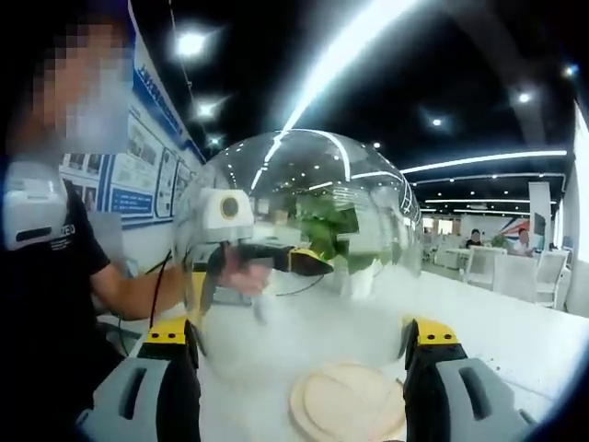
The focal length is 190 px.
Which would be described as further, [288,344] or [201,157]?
[201,157]

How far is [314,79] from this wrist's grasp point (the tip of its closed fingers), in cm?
265.3

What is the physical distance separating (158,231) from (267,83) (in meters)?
2.712

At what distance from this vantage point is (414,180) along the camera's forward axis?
14.820 feet

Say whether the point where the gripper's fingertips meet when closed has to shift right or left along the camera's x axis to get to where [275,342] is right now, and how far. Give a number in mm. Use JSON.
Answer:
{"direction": "left", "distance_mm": 23}

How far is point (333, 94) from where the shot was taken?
230.1 cm

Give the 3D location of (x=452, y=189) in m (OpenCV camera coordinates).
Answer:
(4.084, -1.031, 4.086)

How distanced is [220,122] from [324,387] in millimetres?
4182

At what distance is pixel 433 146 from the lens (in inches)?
112.26

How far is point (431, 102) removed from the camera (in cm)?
184.5

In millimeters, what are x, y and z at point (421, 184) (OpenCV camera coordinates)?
(3251, -1153, 4498)

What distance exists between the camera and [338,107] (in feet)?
8.477

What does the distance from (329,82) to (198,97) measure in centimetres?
216.3

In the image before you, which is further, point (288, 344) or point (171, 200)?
point (171, 200)

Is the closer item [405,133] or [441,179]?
[405,133]

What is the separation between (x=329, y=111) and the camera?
9.018 feet

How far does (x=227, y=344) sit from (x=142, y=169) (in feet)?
8.588

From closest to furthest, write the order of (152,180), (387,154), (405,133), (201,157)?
(152,180) < (405,133) < (387,154) < (201,157)

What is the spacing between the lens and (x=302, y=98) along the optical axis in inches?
92.99

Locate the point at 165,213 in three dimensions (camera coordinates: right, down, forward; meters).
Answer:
(-2.259, -0.229, 2.637)

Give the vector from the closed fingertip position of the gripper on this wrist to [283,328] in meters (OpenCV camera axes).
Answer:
(-0.019, -0.012, -0.052)

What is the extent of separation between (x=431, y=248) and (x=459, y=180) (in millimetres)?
1968

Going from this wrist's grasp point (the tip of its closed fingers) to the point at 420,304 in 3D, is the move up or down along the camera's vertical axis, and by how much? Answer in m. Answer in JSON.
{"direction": "down", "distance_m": 0.197}

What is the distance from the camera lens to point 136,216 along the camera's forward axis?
1704 millimetres

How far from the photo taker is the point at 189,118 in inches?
110.39

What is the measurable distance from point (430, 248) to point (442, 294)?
4853mm

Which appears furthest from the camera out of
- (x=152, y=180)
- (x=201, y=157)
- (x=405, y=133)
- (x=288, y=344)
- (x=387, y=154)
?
(x=201, y=157)
